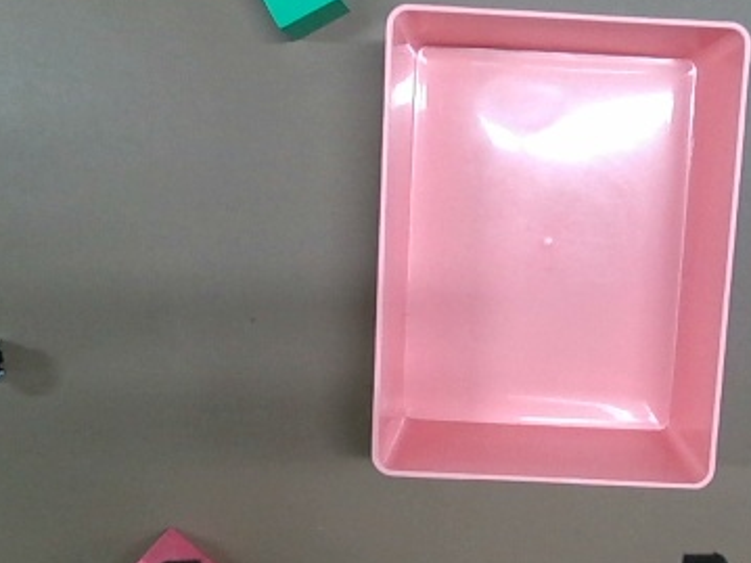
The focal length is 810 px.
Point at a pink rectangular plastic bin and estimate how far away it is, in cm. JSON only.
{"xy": [561, 149], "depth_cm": 63.8}
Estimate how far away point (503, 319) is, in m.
0.66
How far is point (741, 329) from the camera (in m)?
0.66
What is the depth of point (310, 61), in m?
0.63
